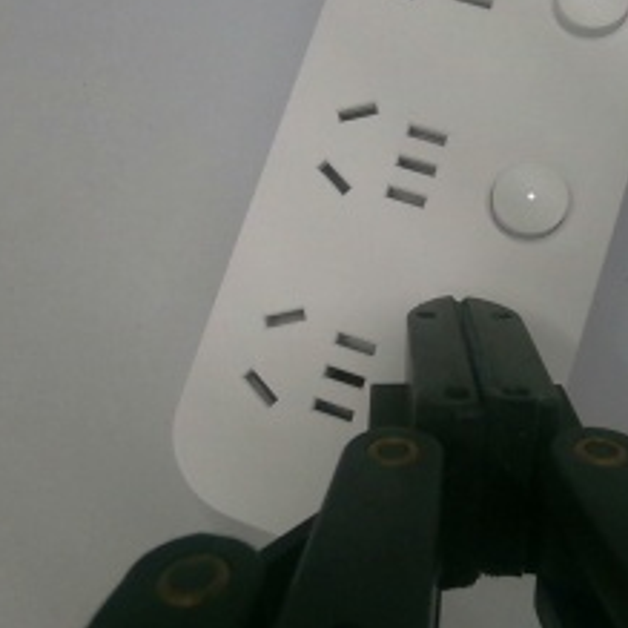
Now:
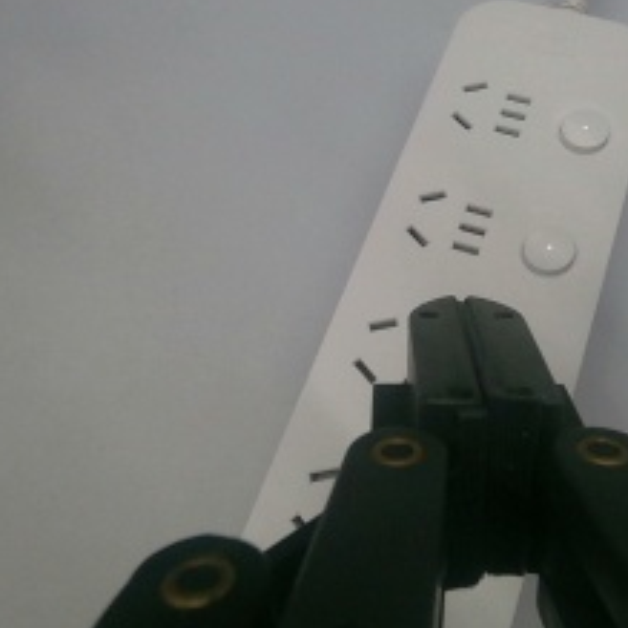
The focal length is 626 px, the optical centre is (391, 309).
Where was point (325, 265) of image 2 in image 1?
[282, 42]
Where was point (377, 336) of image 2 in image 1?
[349, 130]
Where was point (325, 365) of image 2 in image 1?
[279, 171]
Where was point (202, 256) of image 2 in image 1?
[117, 35]
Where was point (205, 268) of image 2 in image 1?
[122, 50]
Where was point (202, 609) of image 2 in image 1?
on the gripper
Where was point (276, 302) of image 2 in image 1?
[220, 95]
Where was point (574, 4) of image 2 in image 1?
out of view
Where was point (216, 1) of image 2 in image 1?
out of view
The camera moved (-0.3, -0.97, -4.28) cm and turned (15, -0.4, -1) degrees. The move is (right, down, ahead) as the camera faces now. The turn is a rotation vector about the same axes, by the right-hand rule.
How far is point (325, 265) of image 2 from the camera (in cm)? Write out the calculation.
In image 1: (282, 42)
Lens distortion: small
Corrected for the turn = (282, 42) rotated by (-15, 0.4, 1) degrees = (297, 218)
Shift in y = 218 - 265 = -47 px
Pixels from centre = 218 - 309 = -91 px
Depth = (focal length * move down - pixels from centre * move ahead) / shift = (626 * (-0.97) - (-91) * (-4.28)) / (-47) = (-607.22 - 389.48) / (-47) = -996.7 / (-47) = 21.2 cm
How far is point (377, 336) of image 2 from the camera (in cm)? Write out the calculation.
In image 1: (349, 130)
Lens distortion: small
Corrected for the turn = (349, 130) rotated by (-15, 0.4, 1) degrees = (357, 298)
Shift in y = 298 - 336 = -38 px
Pixels from centre = 298 - 309 = -11 px
Depth = (focal length * move down - pixels from centre * move ahead) / shift = (626 * (-0.97) - (-11) * (-4.28)) / (-38) = (-607.22 - 47.08) / (-38) = -654.3 / (-38) = 17.2 cm
